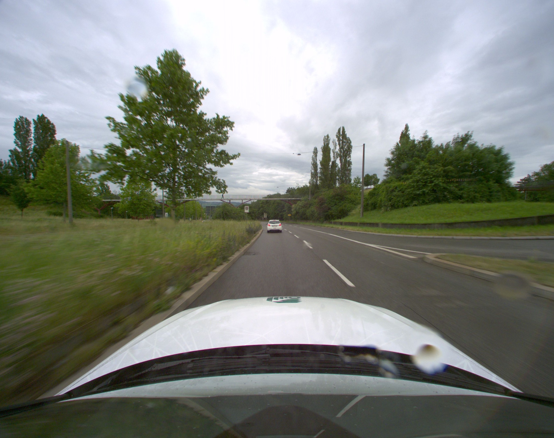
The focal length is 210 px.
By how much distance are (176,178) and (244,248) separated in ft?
19.2

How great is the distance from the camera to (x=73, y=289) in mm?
2200

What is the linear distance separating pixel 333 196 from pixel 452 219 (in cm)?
2445

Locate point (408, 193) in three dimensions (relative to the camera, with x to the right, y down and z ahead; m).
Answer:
(14.83, -2.83, 24.06)

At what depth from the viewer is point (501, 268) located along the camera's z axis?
17.6ft

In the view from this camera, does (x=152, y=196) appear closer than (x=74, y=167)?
No

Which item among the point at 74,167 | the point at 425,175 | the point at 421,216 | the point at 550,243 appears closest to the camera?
the point at 550,243

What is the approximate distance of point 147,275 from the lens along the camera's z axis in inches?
139

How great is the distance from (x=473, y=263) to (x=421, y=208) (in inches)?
675

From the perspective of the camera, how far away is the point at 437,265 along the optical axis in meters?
6.48

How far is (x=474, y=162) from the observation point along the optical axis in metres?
21.8

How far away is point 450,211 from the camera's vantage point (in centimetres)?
1738

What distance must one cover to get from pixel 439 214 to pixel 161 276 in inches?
835

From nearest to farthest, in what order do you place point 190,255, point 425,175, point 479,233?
point 190,255 → point 479,233 → point 425,175

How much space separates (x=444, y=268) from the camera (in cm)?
607

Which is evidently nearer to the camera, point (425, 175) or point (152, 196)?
point (425, 175)

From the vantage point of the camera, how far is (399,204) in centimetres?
2455

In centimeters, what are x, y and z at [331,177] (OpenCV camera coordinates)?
(1869, -1474, 7671)

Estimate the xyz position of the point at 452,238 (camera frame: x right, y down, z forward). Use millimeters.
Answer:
(10965, 1292, 13275)

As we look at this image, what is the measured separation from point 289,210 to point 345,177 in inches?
900

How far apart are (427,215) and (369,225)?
5.80m

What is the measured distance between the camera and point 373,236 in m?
17.2

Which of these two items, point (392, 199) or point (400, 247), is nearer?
point (400, 247)
